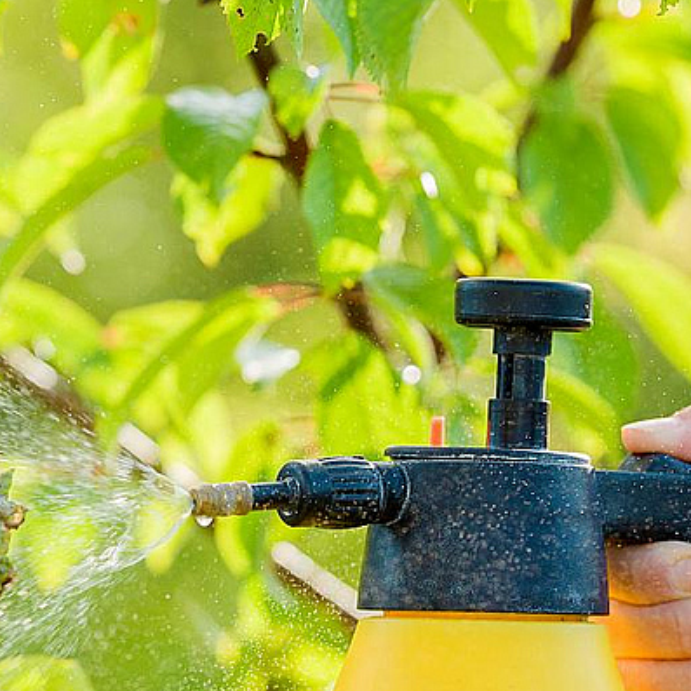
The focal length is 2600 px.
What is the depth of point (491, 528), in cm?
66.4
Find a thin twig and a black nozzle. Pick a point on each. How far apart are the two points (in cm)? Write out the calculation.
Thin twig: at (296, 174), depth: about 93.9 cm
Black nozzle: at (315, 493), depth: about 66.5 cm
Offset across the image: about 11.8 cm
Depth offset = 93.9 - 66.5 = 27.4 cm
Straight-line distance = sqrt(offset across the image^2 + depth offset^2) = sqrt(11.8^2 + 27.4^2) = 29.8 cm
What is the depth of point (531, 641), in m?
0.659
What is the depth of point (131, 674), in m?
1.110
